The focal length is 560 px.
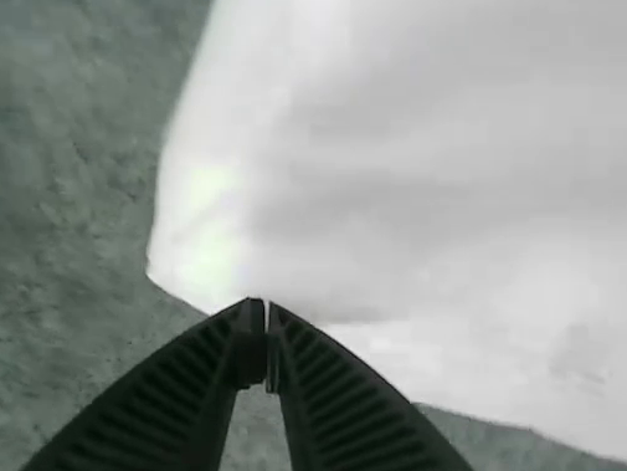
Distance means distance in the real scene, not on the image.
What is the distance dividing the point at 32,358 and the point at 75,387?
0.017 meters

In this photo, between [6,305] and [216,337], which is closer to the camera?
[216,337]

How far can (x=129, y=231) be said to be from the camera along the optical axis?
16.2 cm

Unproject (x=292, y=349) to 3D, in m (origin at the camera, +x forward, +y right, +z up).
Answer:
(0.114, -0.004, -0.023)

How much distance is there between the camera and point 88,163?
0.152 metres

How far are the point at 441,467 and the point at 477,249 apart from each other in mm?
94

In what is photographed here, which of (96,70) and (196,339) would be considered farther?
(96,70)

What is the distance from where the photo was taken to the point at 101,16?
13.5 centimetres

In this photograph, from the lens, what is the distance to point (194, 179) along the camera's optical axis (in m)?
0.154

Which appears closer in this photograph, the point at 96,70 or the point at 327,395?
the point at 327,395

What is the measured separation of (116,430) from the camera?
88 millimetres

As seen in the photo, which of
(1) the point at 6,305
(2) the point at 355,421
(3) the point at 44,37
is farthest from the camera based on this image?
(1) the point at 6,305

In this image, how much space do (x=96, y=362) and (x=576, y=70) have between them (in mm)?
166

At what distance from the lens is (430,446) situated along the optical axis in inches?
3.47

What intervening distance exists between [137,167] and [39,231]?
1.47 inches

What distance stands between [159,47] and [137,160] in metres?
0.031

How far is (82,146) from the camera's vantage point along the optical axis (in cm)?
15.0

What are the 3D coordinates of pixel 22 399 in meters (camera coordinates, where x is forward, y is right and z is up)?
(0.191, -0.100, -0.056)

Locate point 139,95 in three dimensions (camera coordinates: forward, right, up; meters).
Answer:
(0.144, -0.045, 0.037)

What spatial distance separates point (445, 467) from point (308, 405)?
0.081ft

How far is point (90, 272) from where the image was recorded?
168mm

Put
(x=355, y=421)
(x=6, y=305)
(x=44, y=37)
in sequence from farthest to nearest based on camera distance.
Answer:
(x=6, y=305)
(x=44, y=37)
(x=355, y=421)

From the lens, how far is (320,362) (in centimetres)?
10.9
